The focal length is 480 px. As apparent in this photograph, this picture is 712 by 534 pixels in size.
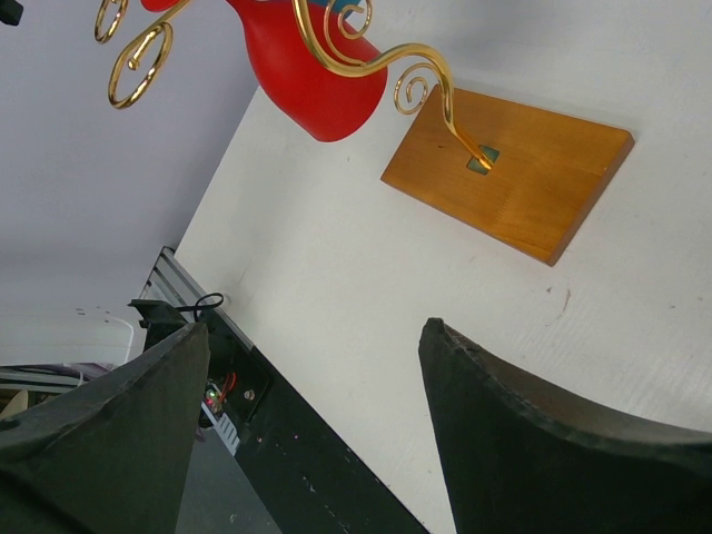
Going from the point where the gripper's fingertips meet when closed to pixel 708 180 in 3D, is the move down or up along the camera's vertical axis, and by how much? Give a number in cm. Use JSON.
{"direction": "up", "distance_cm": 8.2}

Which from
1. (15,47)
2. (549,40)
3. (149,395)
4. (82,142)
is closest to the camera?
(149,395)

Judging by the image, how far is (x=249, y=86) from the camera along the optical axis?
82.2 centimetres

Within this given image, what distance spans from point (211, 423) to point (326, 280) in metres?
0.264

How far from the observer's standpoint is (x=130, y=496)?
0.274ft

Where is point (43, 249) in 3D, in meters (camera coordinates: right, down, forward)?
(-0.507, -0.028, 0.739)

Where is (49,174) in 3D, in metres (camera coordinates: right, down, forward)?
(-0.466, -0.141, 0.693)

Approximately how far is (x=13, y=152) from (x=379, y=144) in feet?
1.719

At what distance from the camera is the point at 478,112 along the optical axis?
19.17 inches

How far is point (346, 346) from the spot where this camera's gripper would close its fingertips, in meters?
0.392

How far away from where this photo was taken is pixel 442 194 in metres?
0.488

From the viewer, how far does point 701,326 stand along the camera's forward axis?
1.139 feet

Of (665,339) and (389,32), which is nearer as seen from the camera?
(665,339)

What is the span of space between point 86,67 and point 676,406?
784mm

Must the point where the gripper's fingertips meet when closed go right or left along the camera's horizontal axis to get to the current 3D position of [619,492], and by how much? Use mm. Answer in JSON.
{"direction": "right", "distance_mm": 42}

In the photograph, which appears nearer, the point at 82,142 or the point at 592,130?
the point at 592,130

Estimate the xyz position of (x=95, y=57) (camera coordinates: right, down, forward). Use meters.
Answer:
(-0.376, -0.302, 0.661)

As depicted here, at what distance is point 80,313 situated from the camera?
0.534 meters

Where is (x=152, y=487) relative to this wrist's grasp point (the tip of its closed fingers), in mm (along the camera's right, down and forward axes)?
(-29, 26, -54)

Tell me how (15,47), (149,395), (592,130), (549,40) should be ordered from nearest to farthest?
(149,395)
(592,130)
(549,40)
(15,47)

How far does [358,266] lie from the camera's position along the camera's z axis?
556mm

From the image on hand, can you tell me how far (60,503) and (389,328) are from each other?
1.486ft

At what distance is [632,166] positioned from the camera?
40.4 cm

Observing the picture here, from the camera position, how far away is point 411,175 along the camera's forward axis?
20.44 inches

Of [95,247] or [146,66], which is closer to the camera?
[146,66]

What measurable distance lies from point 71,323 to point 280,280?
0.254 m

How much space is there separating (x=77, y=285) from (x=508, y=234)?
72.4cm
